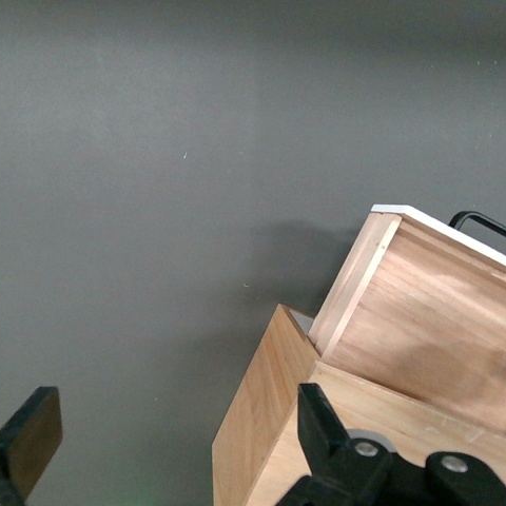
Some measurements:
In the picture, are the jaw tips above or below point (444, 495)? above
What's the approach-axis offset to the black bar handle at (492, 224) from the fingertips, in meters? approximately 0.283m
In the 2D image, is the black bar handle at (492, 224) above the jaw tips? yes
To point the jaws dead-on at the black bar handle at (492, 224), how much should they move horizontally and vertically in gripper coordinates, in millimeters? 320mm right / 74mm up
